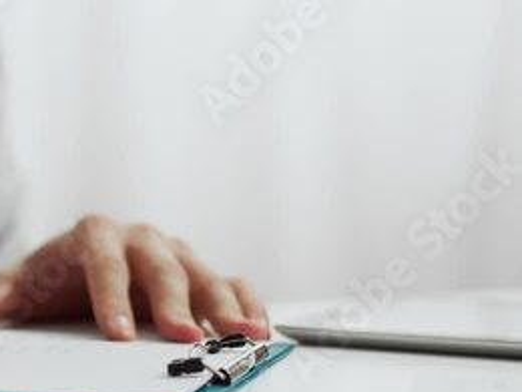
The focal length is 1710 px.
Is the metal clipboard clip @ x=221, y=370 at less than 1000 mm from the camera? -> yes
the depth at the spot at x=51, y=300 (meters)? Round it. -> 0.90
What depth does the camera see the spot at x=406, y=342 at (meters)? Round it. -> 0.81
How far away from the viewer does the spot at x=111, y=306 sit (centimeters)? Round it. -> 83
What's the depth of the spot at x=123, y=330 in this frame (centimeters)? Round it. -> 80
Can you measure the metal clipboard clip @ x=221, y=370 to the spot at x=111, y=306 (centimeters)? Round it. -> 16
